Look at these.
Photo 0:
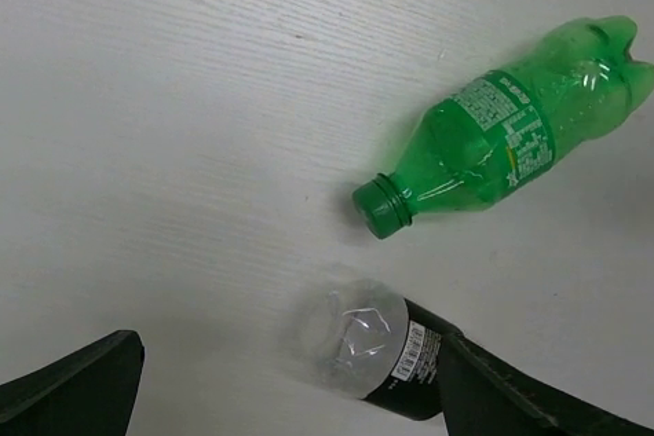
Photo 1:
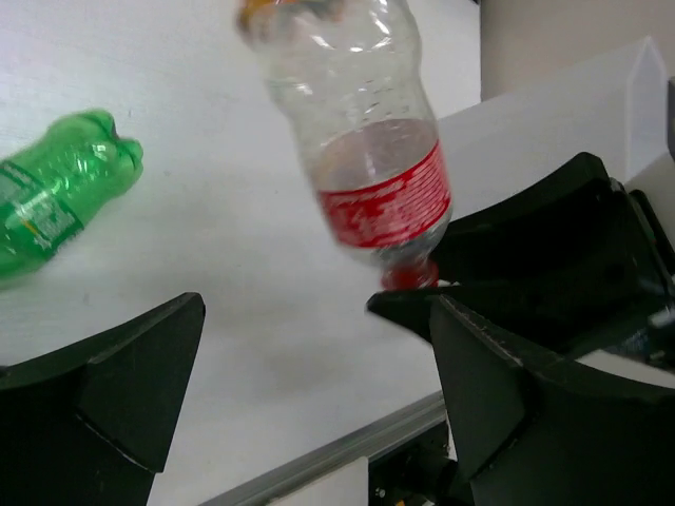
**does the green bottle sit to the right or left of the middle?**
Left

